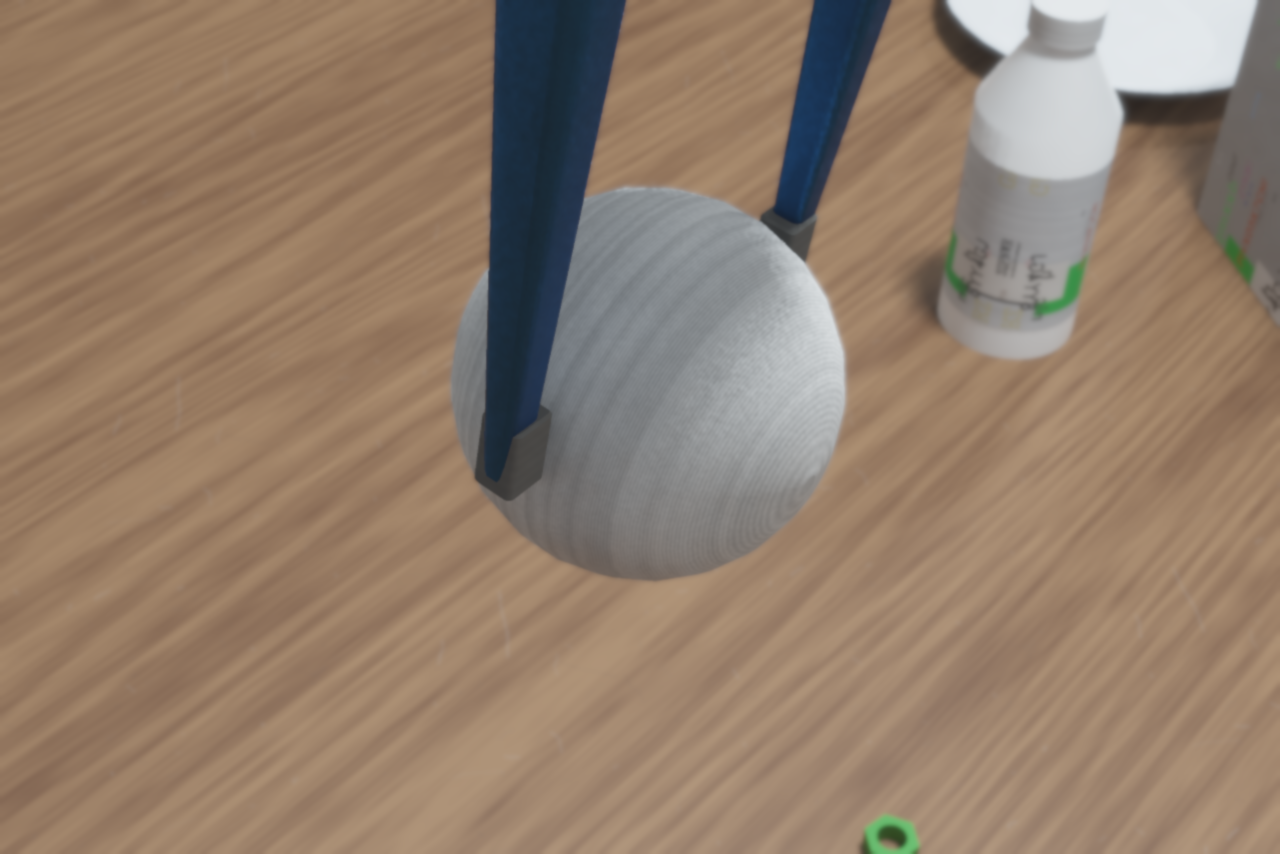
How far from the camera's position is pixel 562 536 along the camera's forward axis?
1.025 ft

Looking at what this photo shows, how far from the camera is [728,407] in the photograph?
0.299 metres

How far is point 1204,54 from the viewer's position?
1.023 metres

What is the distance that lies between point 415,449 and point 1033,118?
27.6 centimetres

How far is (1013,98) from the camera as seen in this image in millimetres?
762

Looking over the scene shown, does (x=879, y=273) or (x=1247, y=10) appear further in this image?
(x=1247, y=10)

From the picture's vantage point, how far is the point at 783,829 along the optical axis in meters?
0.639

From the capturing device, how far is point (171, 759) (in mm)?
651

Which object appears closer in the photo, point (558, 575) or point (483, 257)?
point (558, 575)

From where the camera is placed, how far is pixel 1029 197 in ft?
2.548

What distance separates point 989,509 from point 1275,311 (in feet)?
0.629

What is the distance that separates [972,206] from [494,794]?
1.053 feet

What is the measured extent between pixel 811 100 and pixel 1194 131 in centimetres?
70.1

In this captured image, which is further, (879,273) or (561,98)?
(879,273)

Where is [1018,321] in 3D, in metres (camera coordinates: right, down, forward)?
(0.160, -0.045, 0.817)

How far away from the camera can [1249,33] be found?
2.794ft

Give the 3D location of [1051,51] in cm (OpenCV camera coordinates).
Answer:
(16.0, -14.6, 75.2)
